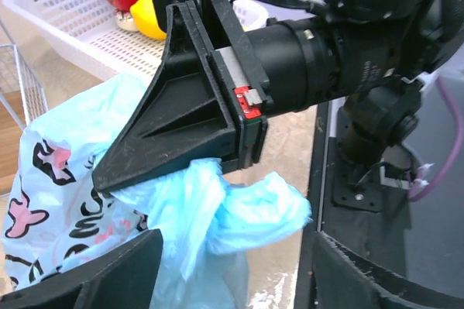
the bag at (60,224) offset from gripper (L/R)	left by 0.11m
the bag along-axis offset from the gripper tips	0.03m
